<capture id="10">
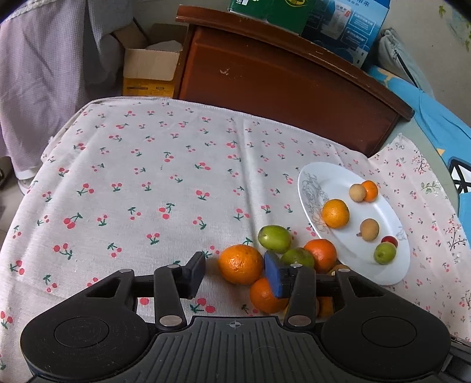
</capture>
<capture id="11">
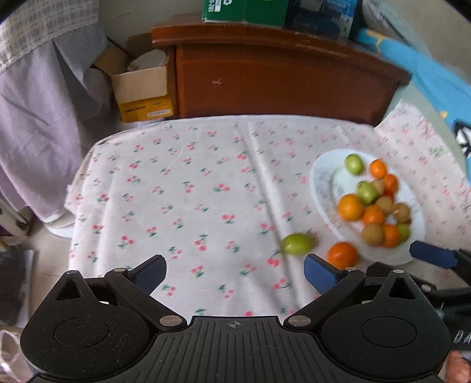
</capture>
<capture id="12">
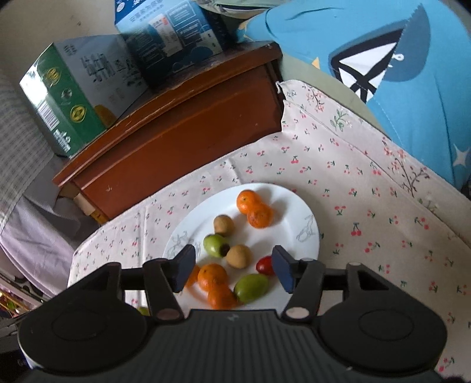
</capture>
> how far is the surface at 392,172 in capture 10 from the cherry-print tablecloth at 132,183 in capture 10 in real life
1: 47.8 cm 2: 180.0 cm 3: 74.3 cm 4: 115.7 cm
1: 47.8 cm
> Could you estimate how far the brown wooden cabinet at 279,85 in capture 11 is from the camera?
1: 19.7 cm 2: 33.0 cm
2: 33.0 cm
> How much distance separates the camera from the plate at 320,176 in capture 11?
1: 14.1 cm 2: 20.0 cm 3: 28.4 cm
3: 28.4 cm
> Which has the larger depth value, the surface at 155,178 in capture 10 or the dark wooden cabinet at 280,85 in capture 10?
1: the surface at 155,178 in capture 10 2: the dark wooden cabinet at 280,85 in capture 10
2: the dark wooden cabinet at 280,85 in capture 10
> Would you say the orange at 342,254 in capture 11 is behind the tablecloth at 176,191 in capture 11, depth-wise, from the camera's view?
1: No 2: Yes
1: No
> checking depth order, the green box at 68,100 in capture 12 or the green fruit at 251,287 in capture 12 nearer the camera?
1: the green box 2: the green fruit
2: the green fruit
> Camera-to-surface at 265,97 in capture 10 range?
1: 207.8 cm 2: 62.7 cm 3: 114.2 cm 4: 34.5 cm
4: 34.5 cm
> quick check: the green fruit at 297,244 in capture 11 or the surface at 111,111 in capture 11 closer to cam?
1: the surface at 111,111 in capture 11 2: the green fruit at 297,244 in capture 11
2: the green fruit at 297,244 in capture 11
